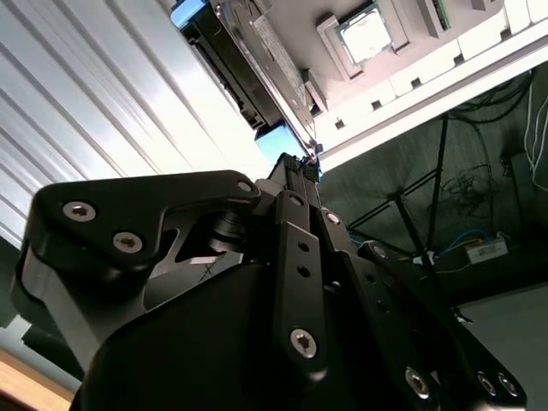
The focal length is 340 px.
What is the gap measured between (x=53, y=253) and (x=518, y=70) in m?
0.381

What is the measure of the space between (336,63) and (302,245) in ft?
0.798

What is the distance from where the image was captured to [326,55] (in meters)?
0.299

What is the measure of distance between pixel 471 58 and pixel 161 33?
11.07 inches

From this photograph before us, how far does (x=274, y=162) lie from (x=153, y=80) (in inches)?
7.95

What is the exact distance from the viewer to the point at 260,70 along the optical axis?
17.4 cm

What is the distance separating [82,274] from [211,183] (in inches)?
1.85

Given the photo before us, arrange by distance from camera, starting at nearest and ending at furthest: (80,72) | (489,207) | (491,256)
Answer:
(80,72) → (489,207) → (491,256)

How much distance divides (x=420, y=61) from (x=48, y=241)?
0.328 meters

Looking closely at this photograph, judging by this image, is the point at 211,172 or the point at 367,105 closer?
the point at 211,172

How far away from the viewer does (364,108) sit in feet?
1.092

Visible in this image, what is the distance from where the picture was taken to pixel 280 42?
10.86 inches

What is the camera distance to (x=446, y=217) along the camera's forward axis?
1378mm

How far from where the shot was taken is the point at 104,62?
0.321 metres

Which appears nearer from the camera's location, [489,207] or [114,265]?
[114,265]

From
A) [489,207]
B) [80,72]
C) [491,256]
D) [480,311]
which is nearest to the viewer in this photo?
[80,72]

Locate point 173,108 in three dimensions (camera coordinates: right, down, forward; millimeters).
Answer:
(-101, -97, 343)

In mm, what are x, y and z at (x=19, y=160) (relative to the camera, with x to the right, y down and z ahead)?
(-292, -50, 386)

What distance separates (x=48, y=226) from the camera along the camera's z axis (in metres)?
0.067

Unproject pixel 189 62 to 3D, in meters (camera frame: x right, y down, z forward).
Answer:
(-0.078, -0.133, 0.318)

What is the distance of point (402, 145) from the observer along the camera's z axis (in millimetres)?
1219

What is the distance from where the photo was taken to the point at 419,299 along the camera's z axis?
10.2 centimetres

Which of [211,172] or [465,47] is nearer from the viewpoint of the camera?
[211,172]
